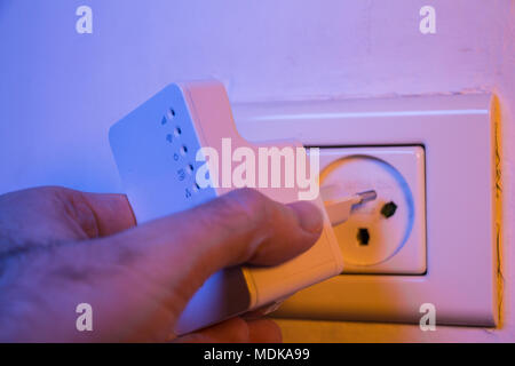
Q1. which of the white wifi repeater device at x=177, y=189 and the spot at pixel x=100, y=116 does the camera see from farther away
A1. The spot at pixel x=100, y=116

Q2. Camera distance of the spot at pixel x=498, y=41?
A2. 10.2 in

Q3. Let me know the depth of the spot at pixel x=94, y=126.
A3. 11.6 in

